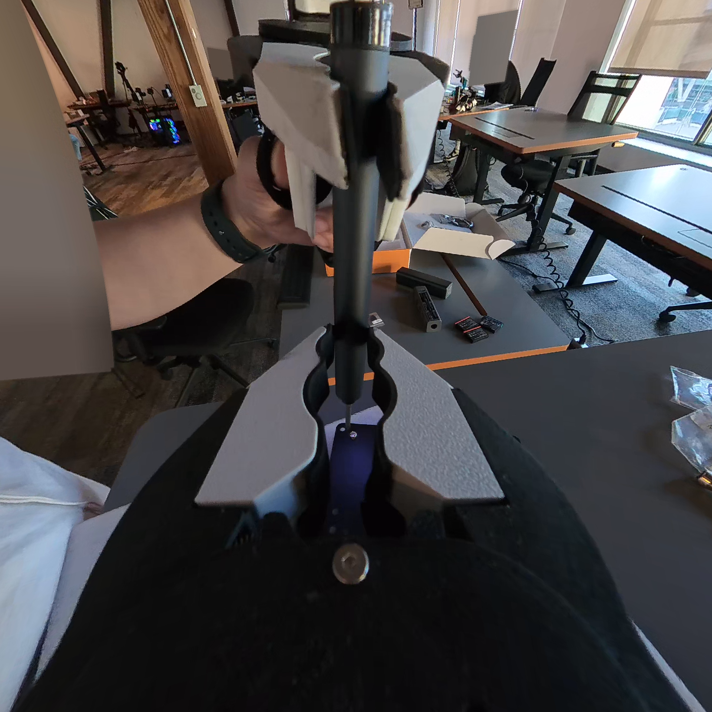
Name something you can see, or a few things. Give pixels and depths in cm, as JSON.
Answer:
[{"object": "orange box", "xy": [389, 262], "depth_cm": 102.0}, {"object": "small screw", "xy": [353, 434], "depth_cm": 21.7}, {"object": "dark blue plate", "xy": [350, 466], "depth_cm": 20.4}]

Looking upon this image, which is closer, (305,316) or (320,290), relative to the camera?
(305,316)

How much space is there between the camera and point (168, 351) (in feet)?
4.033

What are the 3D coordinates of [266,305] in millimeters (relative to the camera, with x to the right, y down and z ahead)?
(-651, -365, 2173)

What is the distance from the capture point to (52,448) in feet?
4.840

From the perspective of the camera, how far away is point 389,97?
0.266 ft

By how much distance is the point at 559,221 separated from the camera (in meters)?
2.717

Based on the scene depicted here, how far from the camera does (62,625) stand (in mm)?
162

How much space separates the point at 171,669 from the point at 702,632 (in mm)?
237

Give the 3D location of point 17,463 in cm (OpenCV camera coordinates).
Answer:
(-23.3, 7.4, 20.6)

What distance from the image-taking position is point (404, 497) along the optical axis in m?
0.070

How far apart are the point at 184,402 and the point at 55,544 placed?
1.488 m

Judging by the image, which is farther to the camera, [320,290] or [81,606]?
[320,290]

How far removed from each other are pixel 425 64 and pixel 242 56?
0.234 ft

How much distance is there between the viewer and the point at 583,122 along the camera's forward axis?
2145 millimetres

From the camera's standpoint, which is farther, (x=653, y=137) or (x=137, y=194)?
(x=137, y=194)

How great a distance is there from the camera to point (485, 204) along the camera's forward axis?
3.123 meters

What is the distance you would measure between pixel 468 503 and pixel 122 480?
25.9 cm
